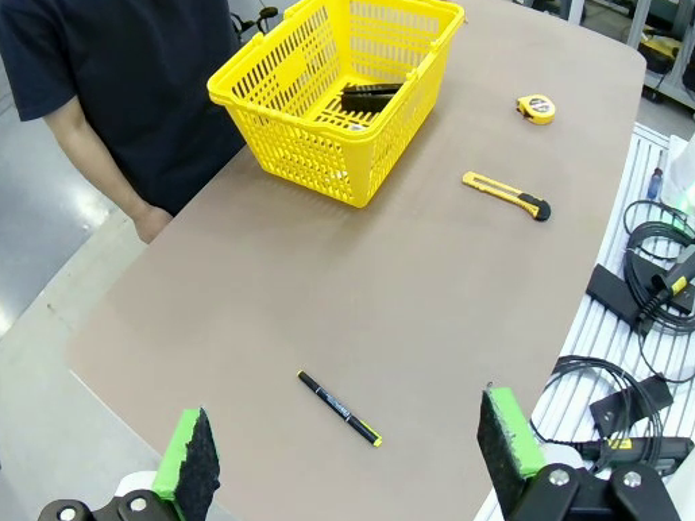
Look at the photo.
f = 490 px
How far off is the knife at 505,195 from whoever took this picture? Measure in millimetres. Digits only. 715
How far off is the surface at 64,208 from whoever took this picture? Measure in millimetres. Digits only. 2001
How far off is the surface at 12,479 from whoever took this picture? Measure in millimetres. Digits only. 1315
